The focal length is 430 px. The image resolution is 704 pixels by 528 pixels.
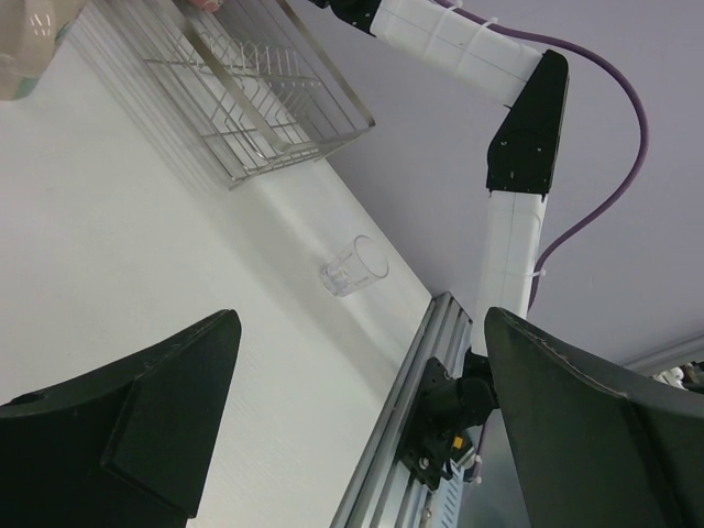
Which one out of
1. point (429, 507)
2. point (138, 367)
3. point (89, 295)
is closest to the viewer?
point (138, 367)

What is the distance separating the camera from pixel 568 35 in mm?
619

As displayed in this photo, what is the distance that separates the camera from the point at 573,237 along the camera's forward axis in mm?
725

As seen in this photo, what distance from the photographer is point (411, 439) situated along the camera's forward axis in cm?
51.8

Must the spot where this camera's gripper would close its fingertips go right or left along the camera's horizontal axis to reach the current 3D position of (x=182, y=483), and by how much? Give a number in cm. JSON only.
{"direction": "left", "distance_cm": 4.4}

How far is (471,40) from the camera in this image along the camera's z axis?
0.43 metres

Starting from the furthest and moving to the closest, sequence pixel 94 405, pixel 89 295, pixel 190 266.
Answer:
pixel 190 266 → pixel 89 295 → pixel 94 405

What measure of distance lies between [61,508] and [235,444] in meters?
0.32

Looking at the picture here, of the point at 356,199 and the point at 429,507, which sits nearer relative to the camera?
the point at 429,507

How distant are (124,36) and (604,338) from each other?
0.88 metres

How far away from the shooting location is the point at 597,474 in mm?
77

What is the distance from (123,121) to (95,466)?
1.541 feet

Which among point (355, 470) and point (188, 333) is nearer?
point (188, 333)

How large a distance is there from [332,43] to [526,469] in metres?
0.76

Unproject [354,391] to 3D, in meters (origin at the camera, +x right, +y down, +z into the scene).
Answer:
(-0.004, 0.147, 0.502)

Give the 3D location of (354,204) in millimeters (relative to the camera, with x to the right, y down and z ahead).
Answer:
(-5, -105, 745)

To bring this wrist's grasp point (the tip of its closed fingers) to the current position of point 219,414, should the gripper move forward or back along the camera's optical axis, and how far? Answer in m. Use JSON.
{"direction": "back", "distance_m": 0.019}

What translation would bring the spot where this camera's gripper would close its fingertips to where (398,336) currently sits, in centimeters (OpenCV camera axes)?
(5.9, 8.5, 48.3)

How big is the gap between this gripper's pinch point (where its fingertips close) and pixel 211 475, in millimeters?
259

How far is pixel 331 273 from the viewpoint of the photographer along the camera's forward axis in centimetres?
55.7

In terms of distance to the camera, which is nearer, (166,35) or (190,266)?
(190,266)

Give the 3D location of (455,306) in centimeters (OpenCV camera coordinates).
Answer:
(18.9, 8.0, 82.8)

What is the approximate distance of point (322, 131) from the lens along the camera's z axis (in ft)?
2.53

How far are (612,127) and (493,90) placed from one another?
32.1cm

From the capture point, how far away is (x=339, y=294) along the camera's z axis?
1.862ft

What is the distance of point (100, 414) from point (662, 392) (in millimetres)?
99

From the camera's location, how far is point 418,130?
740mm
